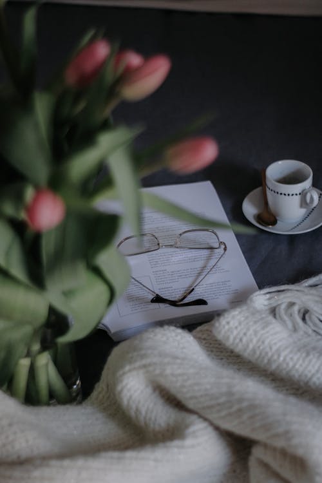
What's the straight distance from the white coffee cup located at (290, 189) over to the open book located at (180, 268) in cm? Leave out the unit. 18
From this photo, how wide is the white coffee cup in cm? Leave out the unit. 6
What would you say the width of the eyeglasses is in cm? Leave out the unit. 13
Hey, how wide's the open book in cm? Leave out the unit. 21
